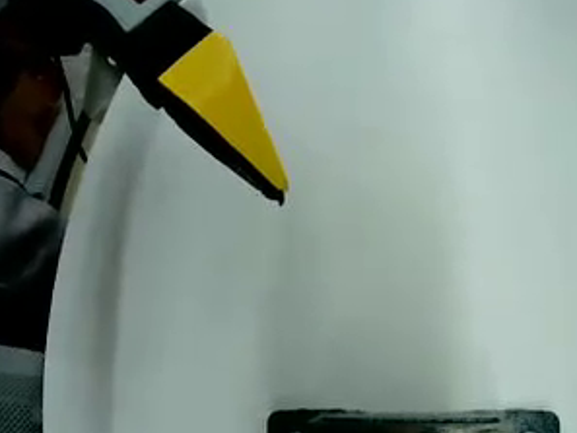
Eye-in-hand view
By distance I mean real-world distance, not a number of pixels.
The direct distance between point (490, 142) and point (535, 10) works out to 14.4 cm.
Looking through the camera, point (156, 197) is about 26.0 cm away.
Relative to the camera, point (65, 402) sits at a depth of 22.4 cm.
